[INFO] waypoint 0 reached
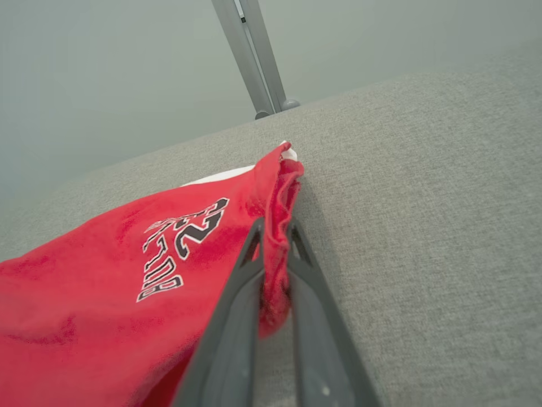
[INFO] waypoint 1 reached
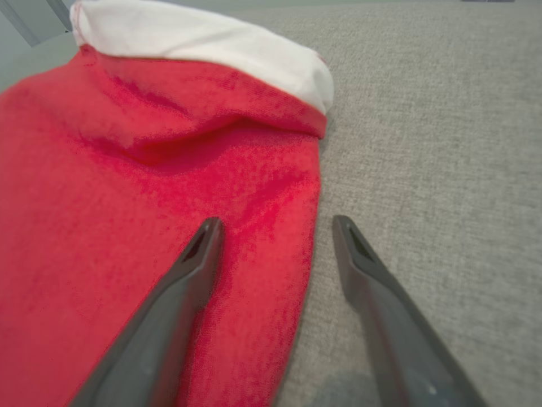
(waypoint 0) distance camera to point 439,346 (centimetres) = 12.2
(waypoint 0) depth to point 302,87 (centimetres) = 59.3
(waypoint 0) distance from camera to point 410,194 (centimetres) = 17.9
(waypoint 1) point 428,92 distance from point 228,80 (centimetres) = 9.7
